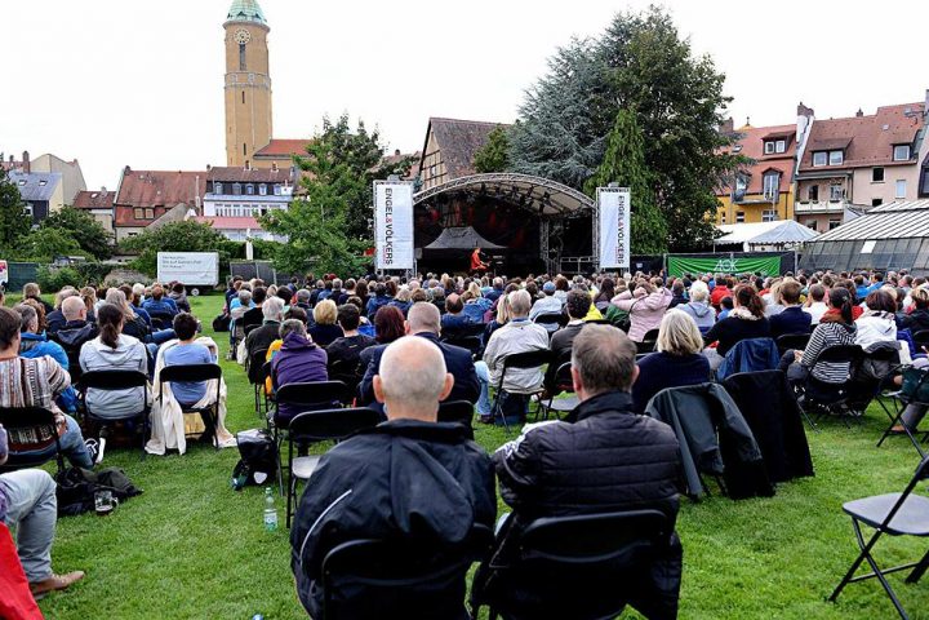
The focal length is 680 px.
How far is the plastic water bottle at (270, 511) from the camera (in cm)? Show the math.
Endpoints: (269, 487), (271, 531)
Real size ≈ 28.5 cm
Size in pixels = √((271 − 269)² + (531 − 487)²) = 44 px
Distance = focal length × real size / size in pixels = 680 × 28.5 / 44 = 440.5 cm
